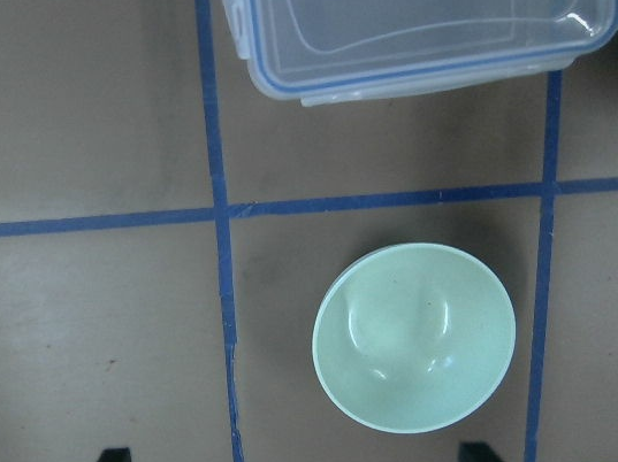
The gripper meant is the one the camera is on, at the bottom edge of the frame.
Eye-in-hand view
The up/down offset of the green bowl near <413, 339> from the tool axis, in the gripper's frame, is 2.7 centimeters down.
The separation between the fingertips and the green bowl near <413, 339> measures 26.8 centimeters.
